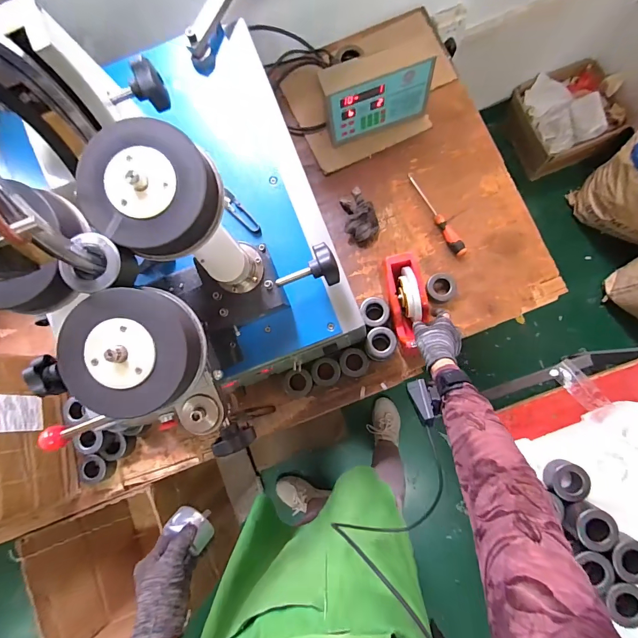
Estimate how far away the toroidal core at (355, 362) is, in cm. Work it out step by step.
Edge pixels: (353, 347), (353, 378)
True size across the line of sight ≈ 6.6 cm
Size in the image = 378 - 347 = 31 px
Focal length ≈ 340 px
Distance = focal length · true size / size in the image = 340 · 6.6 / 31 = 72.4 cm
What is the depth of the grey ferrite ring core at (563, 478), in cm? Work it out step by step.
Edge pixels: (543, 481), (590, 481)
True size across the line of sight ≈ 8.2 cm
Size in the image = 590 - 543 = 47 px
Distance = focal length · true size / size in the image = 340 · 8.2 / 47 = 59.3 cm
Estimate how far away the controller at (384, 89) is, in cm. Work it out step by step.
Edge pixels: (322, 93), (436, 61)
True size across the line of sight ≈ 25.0 cm
Size in the image = √((436 - 322)² + (93 - 61)²) = 118 px
Distance = focal length · true size / size in the image = 340 · 25.0 / 118 = 72.0 cm
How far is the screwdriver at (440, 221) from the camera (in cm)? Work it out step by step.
Edge pixels: (408, 177), (465, 254)
True size across the line of sight ≈ 21.3 cm
Size in the image = √((465 - 408)² + (254 - 177)²) = 96 px
Distance = focal length · true size / size in the image = 340 · 21.3 / 96 = 75.4 cm
